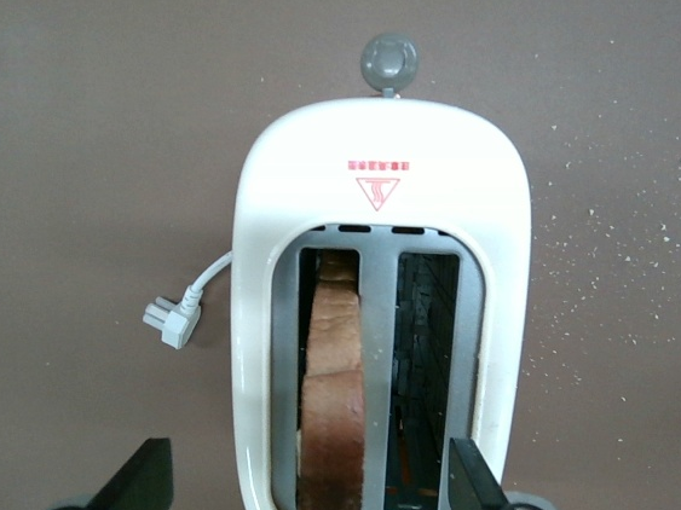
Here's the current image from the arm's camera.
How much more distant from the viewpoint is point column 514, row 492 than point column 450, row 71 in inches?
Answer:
2.1 inches
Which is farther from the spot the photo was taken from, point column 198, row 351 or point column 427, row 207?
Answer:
point column 198, row 351
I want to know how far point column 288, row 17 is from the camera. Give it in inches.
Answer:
13.0 inches
